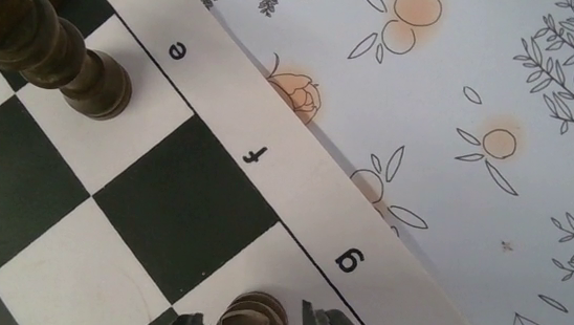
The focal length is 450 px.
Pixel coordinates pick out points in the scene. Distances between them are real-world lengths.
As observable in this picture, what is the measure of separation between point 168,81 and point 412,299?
0.285 feet

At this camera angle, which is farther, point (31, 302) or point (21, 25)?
point (31, 302)

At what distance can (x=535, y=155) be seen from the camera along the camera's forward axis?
0.122m

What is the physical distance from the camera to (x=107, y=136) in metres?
0.122

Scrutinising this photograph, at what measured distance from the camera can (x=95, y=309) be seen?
116 mm

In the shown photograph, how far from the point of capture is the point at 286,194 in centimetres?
11.9

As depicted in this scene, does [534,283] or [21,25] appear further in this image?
[534,283]

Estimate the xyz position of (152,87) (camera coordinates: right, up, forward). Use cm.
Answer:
(-3.8, 2.1, 12.3)

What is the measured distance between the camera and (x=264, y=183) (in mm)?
120

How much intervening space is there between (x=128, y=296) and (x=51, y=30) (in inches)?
2.75

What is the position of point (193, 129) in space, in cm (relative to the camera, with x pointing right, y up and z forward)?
(-2.6, 0.9, 12.2)

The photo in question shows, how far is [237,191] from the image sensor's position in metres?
0.120

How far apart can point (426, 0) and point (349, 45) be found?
0.081 feet

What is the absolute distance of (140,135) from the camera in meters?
0.122

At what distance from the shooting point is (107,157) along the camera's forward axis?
4.76 inches

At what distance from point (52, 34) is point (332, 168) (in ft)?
0.237

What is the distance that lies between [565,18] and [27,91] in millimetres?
149

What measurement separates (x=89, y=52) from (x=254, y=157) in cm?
4.8

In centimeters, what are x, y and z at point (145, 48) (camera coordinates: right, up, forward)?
(-4.0, 3.2, 12.5)

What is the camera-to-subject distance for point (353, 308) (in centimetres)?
11.6

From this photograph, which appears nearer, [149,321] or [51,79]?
[51,79]
